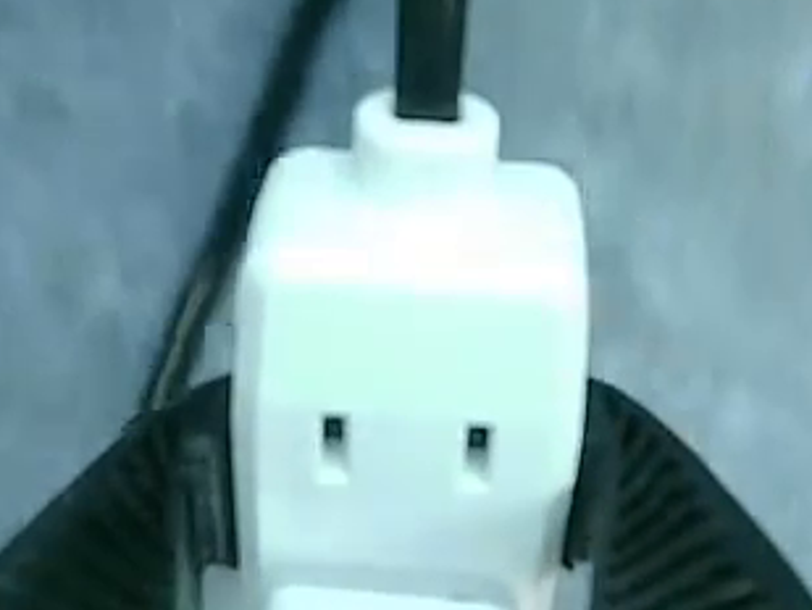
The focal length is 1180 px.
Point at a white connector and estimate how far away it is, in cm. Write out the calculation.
Position in the image: (377, 450)
Endpoints: (235, 425), (582, 425)
Apparent size = 582 - 235 = 347 px
Actual size: about 3.2 cm
Distance = focal length * actual size / apparent size = 1180 * 3.2 / 347 = 10.9 cm
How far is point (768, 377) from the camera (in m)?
0.158
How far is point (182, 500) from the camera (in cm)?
10.7
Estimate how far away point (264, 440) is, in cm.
11.0
